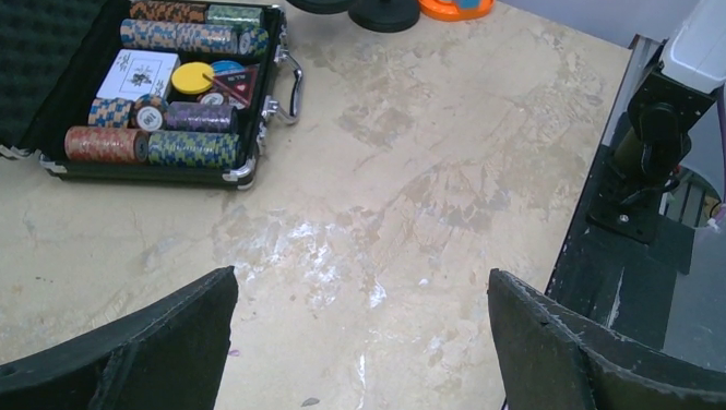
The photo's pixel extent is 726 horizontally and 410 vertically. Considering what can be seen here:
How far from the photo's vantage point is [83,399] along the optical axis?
74mm

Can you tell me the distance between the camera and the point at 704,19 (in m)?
0.377

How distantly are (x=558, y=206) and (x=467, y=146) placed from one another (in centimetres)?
12.6

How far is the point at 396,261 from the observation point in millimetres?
465

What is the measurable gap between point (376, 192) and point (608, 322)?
264 millimetres

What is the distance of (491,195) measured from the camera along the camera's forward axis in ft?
1.701

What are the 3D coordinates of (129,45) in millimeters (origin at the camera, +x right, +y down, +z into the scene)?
(-289, -199, 592)

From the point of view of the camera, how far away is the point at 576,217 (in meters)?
0.503

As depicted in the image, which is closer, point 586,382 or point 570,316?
point 586,382

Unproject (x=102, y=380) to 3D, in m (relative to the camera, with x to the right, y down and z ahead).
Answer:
(-0.043, 0.029, 0.079)

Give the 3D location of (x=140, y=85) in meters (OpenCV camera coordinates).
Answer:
(-0.257, -0.138, 0.552)

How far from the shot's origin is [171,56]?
588 millimetres

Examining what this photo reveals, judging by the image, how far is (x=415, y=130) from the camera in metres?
0.571

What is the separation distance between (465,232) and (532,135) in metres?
0.179

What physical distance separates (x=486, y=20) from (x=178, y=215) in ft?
1.764

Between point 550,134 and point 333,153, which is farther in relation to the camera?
point 550,134

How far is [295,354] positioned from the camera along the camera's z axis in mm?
408

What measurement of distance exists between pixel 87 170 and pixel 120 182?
34 millimetres

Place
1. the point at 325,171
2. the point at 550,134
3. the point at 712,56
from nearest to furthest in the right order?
the point at 712,56, the point at 325,171, the point at 550,134

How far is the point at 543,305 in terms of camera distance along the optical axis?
107mm

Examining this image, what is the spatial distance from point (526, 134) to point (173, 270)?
431 millimetres

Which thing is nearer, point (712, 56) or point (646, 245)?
point (712, 56)

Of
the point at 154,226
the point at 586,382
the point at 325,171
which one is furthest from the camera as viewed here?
the point at 325,171
